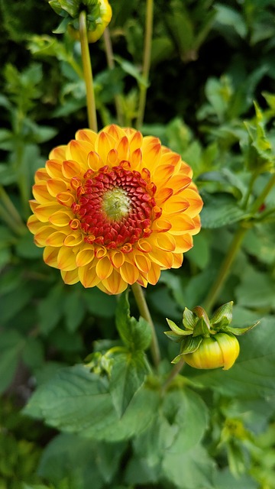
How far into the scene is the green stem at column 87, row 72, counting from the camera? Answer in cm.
37.3 centimetres
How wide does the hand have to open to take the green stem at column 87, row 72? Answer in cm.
0.4 centimetres
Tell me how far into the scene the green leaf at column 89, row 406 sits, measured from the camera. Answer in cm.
42.8 centimetres
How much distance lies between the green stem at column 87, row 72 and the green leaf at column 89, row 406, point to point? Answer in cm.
20.1 centimetres
